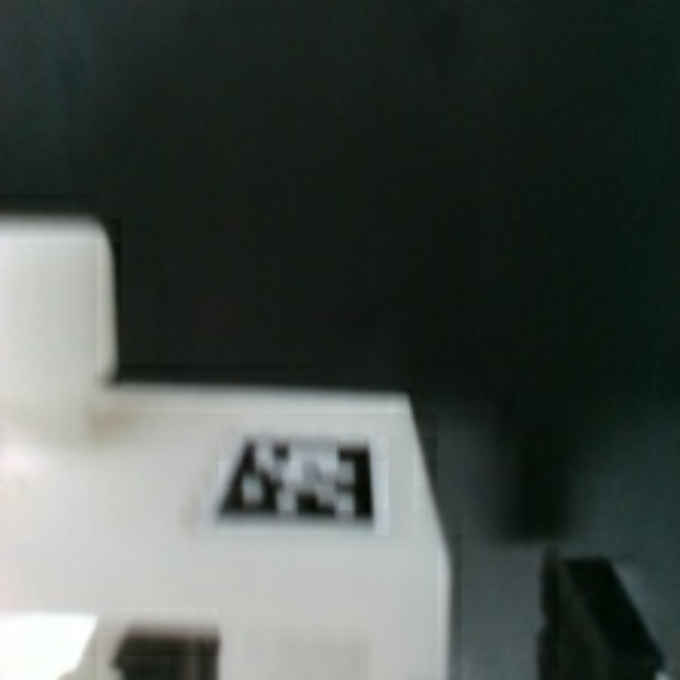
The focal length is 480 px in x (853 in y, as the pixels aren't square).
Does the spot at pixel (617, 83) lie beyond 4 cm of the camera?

yes

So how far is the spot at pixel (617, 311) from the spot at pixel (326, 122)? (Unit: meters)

roughly 0.057 m

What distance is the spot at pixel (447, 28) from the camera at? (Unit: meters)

0.084 m from the camera.

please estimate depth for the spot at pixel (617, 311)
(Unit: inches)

Maybe 3.5 in.

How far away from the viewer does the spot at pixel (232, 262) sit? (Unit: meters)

Maybe 0.090 m.

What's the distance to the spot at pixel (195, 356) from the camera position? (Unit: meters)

Estimated at 0.092 m.

